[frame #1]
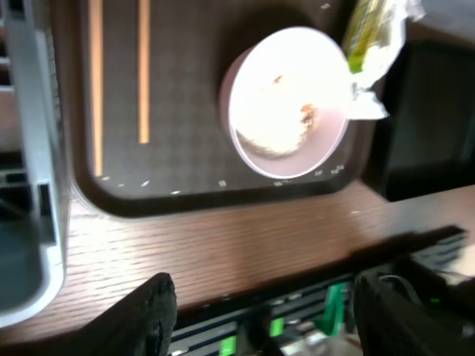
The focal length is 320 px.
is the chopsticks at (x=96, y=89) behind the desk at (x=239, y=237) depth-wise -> nope
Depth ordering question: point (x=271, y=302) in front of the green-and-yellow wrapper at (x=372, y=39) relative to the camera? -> nope
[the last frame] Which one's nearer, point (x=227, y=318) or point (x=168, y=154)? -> point (x=168, y=154)
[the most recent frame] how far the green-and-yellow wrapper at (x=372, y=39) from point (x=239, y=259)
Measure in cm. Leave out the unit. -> 24.8
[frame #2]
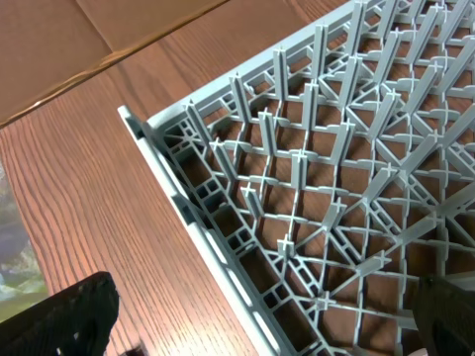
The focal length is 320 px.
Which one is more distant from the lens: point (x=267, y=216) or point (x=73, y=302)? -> point (x=267, y=216)
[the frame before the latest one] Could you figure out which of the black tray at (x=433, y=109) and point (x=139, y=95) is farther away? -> black tray at (x=433, y=109)
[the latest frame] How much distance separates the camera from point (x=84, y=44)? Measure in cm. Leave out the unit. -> 44.5
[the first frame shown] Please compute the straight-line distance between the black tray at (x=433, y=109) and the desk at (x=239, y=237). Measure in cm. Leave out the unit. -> 31.4
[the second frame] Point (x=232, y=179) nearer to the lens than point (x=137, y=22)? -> yep
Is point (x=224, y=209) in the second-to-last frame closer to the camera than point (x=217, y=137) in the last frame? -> yep
